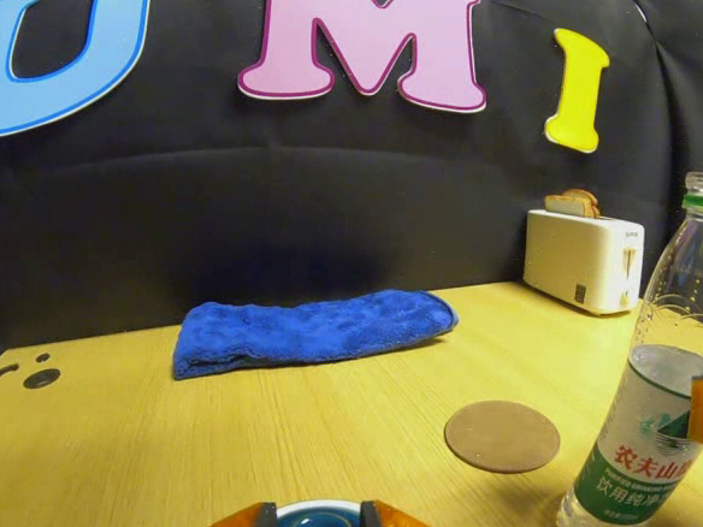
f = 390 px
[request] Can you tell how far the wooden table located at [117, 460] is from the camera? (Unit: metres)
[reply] 0.219 m
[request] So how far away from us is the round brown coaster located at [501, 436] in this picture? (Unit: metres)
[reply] 0.253 m
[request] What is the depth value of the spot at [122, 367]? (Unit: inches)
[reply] 15.5 in
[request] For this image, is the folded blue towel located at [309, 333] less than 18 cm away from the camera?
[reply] No
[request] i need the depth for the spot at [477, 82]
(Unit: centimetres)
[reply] 51.2 cm
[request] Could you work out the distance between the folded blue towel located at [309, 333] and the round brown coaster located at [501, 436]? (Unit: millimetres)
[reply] 273 mm
